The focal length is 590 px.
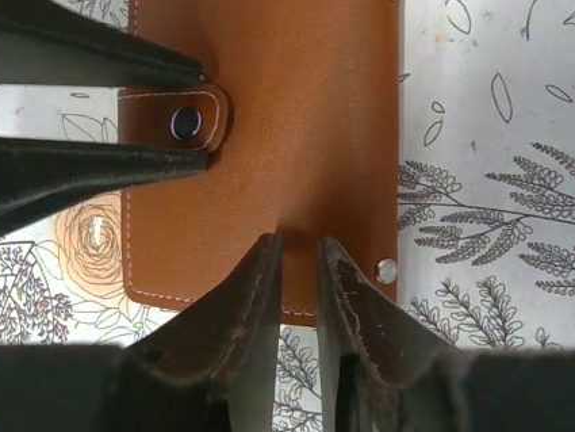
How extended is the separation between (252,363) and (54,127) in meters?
0.148

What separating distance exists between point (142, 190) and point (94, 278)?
4.2 centimetres

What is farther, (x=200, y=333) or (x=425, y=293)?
(x=425, y=293)

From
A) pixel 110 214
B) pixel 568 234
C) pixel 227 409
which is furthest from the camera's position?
pixel 110 214

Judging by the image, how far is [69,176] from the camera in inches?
4.77

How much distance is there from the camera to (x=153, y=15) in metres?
0.167

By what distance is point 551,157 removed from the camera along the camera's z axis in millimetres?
144

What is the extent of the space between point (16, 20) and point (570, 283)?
0.138m

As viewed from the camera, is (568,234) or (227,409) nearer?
(227,409)

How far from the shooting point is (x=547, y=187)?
0.145 meters

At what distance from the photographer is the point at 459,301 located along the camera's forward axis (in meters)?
0.155

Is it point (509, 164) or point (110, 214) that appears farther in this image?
point (110, 214)

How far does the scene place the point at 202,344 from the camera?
8.1 centimetres

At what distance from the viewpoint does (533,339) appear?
149 millimetres

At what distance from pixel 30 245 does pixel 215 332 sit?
5.64 inches

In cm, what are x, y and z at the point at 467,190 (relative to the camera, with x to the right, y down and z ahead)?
(4.7, -0.7, 15.2)

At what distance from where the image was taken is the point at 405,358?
0.075 metres

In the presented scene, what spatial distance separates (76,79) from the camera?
0.148 m

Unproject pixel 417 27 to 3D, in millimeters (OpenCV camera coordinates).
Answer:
(35, -51, 154)

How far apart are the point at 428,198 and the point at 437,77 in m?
0.032

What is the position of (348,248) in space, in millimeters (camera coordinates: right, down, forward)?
(16, 8, 153)

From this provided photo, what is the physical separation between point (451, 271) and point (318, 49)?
6.8 centimetres

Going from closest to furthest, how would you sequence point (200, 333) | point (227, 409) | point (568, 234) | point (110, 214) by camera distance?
point (227, 409), point (200, 333), point (568, 234), point (110, 214)
